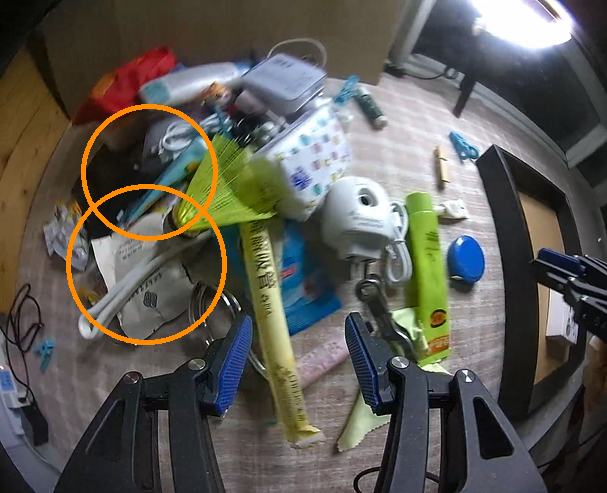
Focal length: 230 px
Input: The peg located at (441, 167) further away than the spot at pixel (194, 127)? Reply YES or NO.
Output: YES
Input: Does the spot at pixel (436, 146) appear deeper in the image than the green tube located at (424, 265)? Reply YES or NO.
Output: YES
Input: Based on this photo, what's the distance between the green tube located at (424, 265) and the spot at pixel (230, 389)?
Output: 0.177 metres
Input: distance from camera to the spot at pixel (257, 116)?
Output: 0.201 metres
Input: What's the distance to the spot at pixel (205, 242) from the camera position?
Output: 0.188 metres
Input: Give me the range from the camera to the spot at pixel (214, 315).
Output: 0.174 metres
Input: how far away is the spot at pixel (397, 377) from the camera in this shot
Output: 0.068 metres
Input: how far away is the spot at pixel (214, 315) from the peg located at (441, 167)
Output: 0.291 metres
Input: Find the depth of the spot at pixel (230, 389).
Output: 0.074 metres
